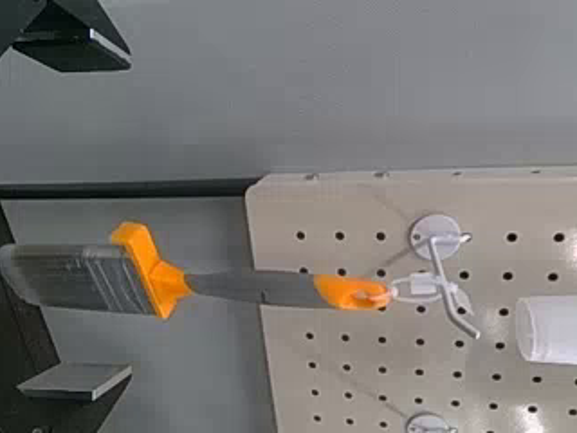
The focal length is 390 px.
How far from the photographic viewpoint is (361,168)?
0.286m

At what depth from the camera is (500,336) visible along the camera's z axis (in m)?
0.272

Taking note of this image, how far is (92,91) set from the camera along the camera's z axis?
32.3cm

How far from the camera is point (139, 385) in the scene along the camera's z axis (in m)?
0.435

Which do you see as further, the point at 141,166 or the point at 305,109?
the point at 141,166

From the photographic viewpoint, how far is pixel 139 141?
327mm

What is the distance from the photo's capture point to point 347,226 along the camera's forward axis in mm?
275

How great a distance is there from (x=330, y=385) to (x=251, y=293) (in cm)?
15.3

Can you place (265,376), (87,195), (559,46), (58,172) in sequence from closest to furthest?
1. (559,46)
2. (87,195)
3. (58,172)
4. (265,376)

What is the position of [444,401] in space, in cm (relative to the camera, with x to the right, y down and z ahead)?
(12.6, 15.0, 30.3)

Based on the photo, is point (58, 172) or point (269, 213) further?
point (58, 172)

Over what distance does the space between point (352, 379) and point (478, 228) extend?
162 mm

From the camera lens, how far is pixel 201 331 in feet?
1.261

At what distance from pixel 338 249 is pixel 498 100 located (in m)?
0.148

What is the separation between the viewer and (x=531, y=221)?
0.240m

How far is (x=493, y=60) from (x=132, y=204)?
0.301m

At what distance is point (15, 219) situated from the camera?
15.50 inches

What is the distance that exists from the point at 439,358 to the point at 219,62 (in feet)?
0.906

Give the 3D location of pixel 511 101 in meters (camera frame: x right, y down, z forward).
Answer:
(0.146, -0.076, 0.245)

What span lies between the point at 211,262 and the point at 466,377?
0.754 feet

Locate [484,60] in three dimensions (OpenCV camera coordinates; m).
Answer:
(0.126, -0.101, 0.242)

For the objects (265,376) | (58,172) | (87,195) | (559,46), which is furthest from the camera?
(265,376)

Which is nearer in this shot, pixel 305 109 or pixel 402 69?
pixel 402 69
